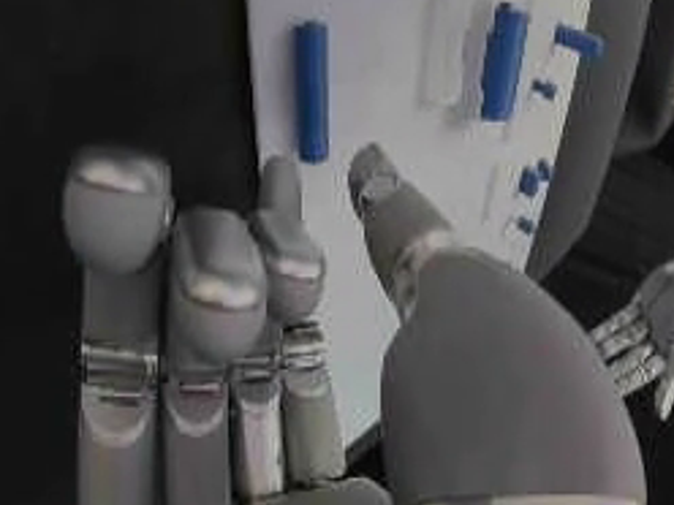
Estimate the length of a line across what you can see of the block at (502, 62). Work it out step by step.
Real size ≈ 5.8 cm
Edges: (493, 119), (512, 7)
Apparent size = √((512 - 493)² + (119 - 7)²) = 114 px
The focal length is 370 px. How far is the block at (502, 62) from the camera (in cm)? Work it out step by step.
Distance = focal length · real size / apparent size = 370 · 5.8 / 114 = 18.8 cm
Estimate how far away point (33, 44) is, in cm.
8.9
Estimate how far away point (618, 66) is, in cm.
45.4
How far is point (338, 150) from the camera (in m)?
0.18
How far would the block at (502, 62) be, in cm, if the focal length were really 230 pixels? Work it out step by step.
Distance = focal length · real size / apparent size = 230 · 5.8 / 114 = 11.7 cm
